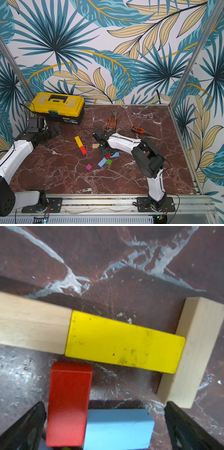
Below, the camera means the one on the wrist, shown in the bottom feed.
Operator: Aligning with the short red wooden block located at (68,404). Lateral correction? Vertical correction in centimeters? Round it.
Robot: The gripper is lined up with the short red wooden block located at (68,404) once it moves 3 cm left and 0 cm up.
